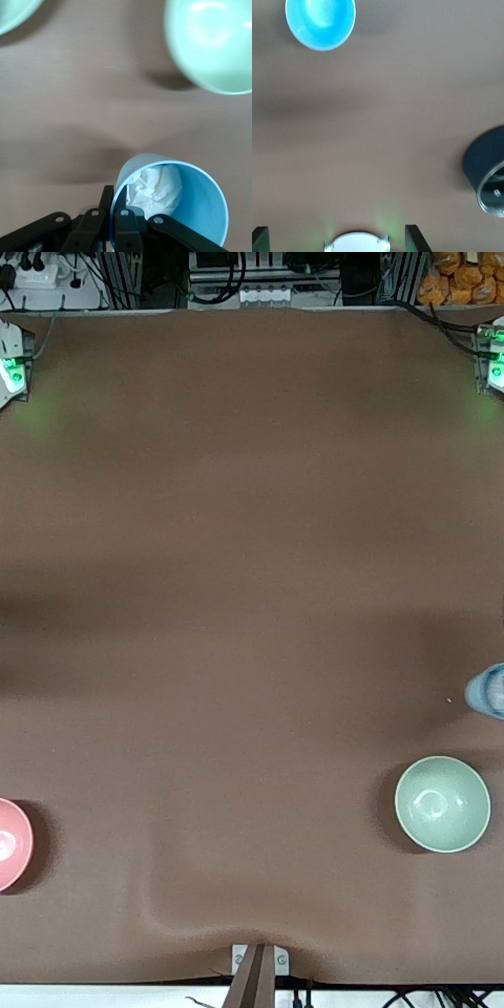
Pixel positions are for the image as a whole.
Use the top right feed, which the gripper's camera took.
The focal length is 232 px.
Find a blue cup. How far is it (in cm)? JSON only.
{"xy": [320, 23], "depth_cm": 32.4}
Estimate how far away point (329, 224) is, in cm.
60.4
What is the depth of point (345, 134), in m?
0.438
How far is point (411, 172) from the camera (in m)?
0.504
